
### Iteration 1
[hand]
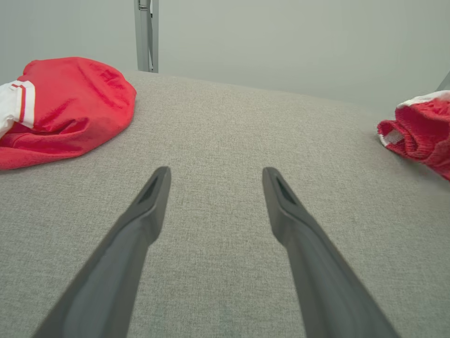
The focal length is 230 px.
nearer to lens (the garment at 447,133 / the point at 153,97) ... The garment at 447,133
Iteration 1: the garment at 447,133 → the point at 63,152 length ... 417 millimeters
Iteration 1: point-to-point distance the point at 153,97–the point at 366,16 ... 641 millimeters

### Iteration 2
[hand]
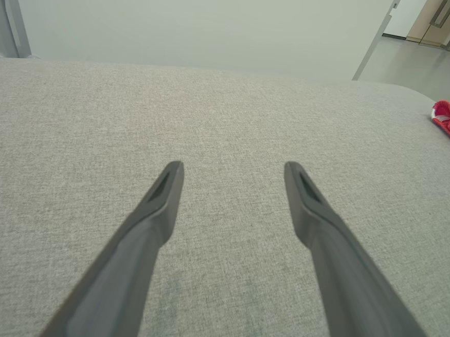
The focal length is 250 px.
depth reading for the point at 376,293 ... 57 millimeters
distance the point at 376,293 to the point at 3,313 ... 163 millimeters
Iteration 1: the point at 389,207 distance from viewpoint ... 251 millimeters
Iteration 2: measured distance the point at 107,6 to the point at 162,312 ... 606 millimeters
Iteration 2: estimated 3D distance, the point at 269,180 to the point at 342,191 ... 68 millimeters
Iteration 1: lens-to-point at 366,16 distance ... 612 millimeters
